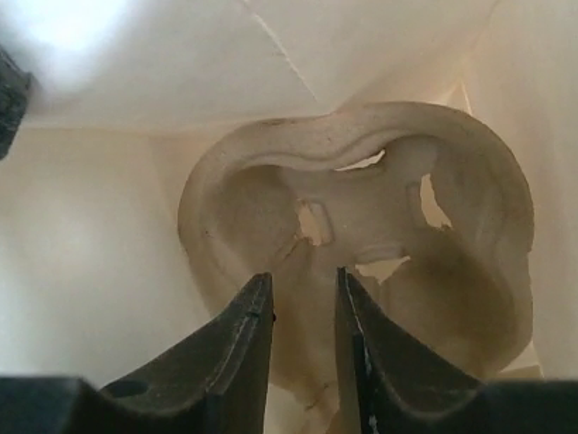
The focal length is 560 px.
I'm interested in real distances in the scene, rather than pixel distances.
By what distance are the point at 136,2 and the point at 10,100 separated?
18mm

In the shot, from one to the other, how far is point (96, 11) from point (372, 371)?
62 mm

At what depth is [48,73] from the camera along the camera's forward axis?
2.66 inches

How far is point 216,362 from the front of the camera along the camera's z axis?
0.087 meters

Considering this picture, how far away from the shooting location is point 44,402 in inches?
1.34

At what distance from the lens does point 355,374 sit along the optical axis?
0.095 m

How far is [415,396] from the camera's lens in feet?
0.230

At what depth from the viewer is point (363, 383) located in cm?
8.9

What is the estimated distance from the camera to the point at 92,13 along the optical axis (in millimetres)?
64

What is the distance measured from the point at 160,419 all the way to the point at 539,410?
28 millimetres

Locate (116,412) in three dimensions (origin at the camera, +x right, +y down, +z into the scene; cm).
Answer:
(-1.3, 1.4, 4.1)

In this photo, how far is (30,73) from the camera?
0.066 meters

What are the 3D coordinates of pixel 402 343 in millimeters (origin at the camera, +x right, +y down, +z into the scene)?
(20, 22, 95)

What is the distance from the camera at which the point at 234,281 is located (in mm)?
162

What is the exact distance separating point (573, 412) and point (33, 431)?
32 mm

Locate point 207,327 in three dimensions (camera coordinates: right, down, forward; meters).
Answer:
(-0.015, 0.021, 0.103)
